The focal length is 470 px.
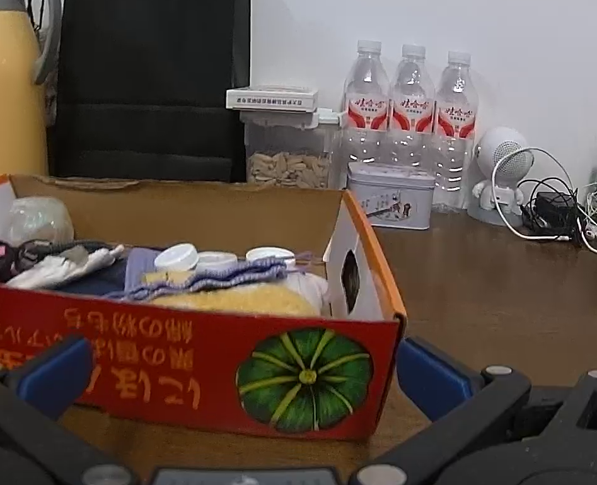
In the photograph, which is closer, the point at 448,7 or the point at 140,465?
the point at 140,465

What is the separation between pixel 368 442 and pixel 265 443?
0.050 m

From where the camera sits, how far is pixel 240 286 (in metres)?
0.237

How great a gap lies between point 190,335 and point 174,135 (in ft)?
1.373

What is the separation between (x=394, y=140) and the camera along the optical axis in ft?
1.975

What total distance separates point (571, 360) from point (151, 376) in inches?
11.04

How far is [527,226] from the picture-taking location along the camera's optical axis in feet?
1.974

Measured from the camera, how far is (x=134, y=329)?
18.6cm

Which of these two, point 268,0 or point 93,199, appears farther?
point 268,0

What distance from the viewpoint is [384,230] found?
541 mm

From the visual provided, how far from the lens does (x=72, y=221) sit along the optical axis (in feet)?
1.328

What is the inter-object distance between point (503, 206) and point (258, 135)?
0.352 metres

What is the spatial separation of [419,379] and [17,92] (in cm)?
51.2

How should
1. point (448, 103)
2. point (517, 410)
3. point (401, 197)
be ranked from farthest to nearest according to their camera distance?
point (448, 103)
point (401, 197)
point (517, 410)

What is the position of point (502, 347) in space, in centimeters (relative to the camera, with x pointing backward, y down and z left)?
(-30.6, 7.5, -14.6)

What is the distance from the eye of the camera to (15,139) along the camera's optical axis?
0.452 metres

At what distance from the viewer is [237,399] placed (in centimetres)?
20.0

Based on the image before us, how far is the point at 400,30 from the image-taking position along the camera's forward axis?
0.600 meters

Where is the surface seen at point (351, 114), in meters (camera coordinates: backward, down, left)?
(-0.594, -0.166, -0.071)

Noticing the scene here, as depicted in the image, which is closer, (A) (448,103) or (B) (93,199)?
(B) (93,199)

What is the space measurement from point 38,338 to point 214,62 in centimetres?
42.2

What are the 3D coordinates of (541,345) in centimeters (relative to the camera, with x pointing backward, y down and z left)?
(-31.0, 7.6, -18.3)

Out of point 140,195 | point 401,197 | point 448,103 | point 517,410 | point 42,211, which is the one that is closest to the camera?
point 517,410
